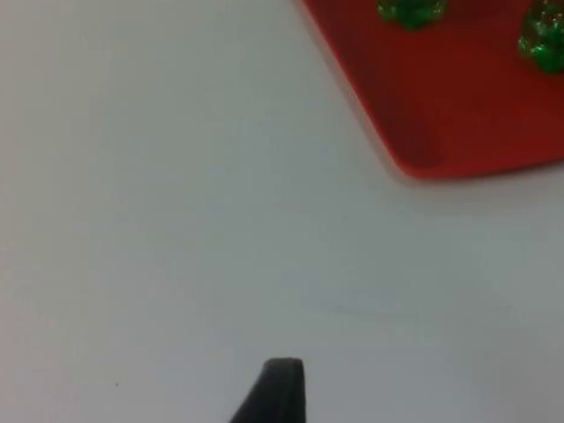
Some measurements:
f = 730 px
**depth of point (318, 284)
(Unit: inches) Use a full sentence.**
In camera coordinates, point (318, 284) has a depth of 18.3 in.

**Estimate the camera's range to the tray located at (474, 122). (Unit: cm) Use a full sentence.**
The tray located at (474, 122) is at a depth of 54.5 cm.

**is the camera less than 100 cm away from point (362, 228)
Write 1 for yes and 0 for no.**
1

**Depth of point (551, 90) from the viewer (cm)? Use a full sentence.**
From where the picture was taken, point (551, 90) is about 56.3 cm away.

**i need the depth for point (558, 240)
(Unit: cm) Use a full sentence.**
The distance between the lens and point (558, 240) is 47.6 cm.

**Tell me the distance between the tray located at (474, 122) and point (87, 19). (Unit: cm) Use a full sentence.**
The straight-line distance between the tray located at (474, 122) and point (87, 19) is 35.0 cm.

